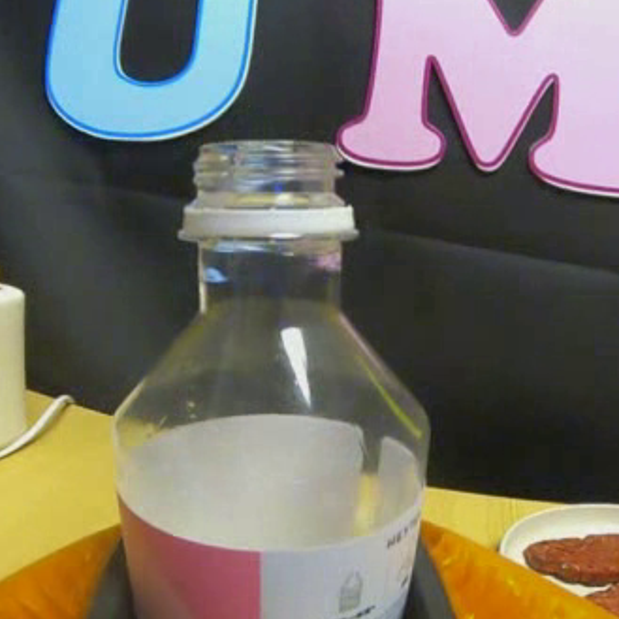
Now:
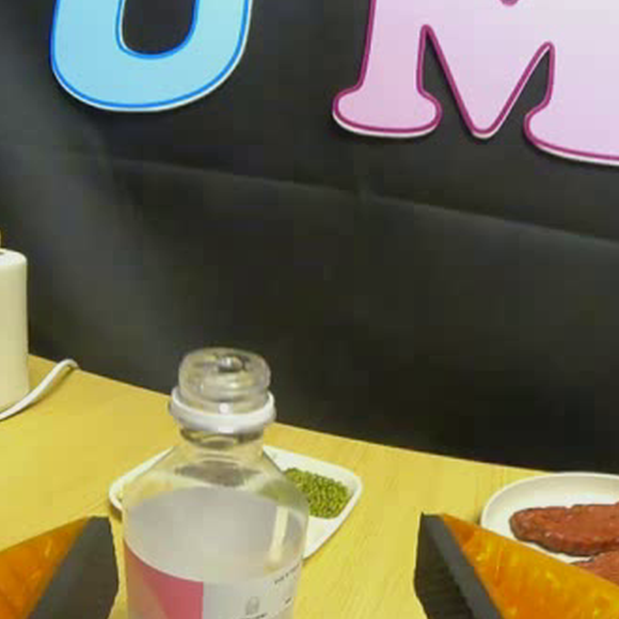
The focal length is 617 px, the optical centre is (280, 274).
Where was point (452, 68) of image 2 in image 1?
[457, 100]
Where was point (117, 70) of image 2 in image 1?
[115, 97]
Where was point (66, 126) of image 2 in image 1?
[62, 155]
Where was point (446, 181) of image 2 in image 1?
[451, 214]
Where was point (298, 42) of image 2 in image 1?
[300, 71]
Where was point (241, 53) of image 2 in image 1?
[243, 82]
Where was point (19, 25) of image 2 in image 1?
[14, 48]
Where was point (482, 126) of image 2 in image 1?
[487, 159]
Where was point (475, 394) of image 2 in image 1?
[479, 426]
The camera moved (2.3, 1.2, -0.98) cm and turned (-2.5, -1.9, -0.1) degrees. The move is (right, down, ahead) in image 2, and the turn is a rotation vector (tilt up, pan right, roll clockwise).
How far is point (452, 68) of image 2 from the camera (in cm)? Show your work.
Same point in image 1: (457, 100)
Lens distortion: too large to triangulate
Depth by eye ≈ 57.0 cm
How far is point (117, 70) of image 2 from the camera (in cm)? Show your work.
Same point in image 1: (115, 97)
Lens distortion: too large to triangulate
Depth by eye ≈ 68.6 cm
